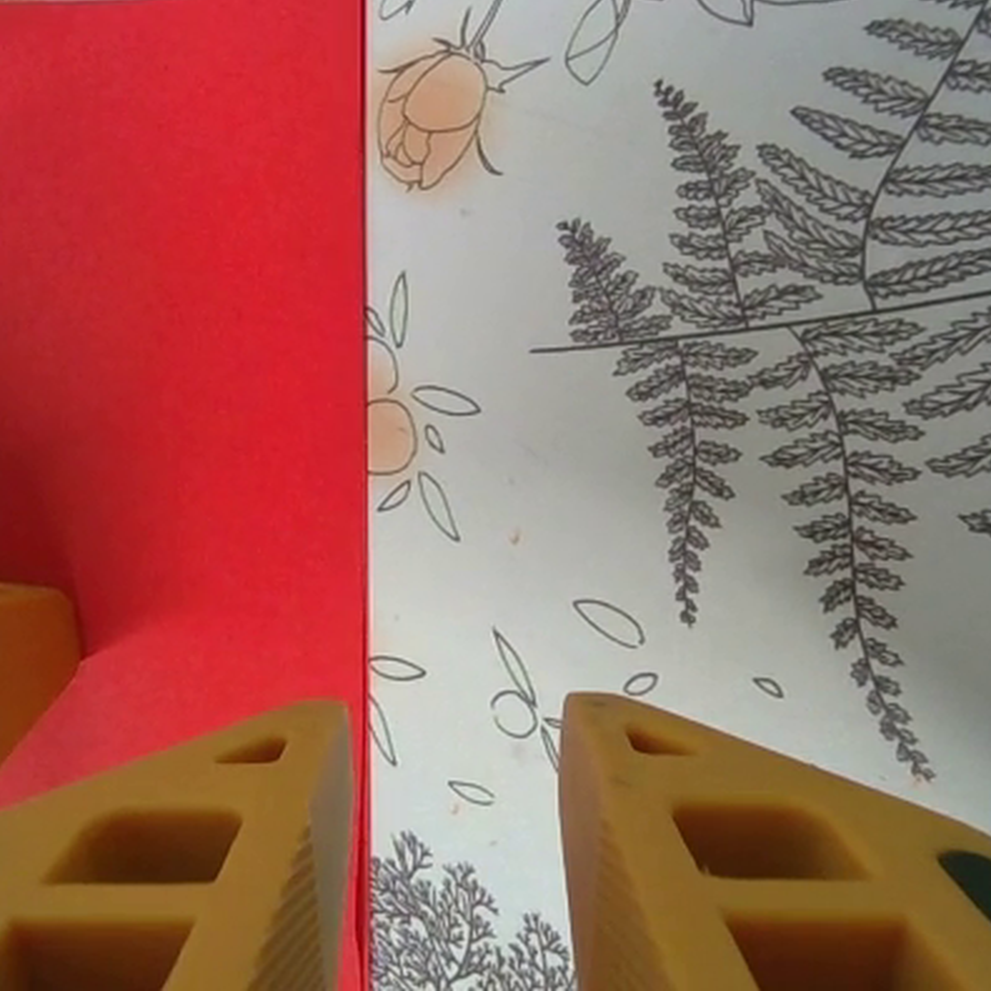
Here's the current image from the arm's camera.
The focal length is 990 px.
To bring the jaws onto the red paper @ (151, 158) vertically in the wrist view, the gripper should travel 36 mm up.
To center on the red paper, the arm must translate left.
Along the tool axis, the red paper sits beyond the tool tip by 86 mm.
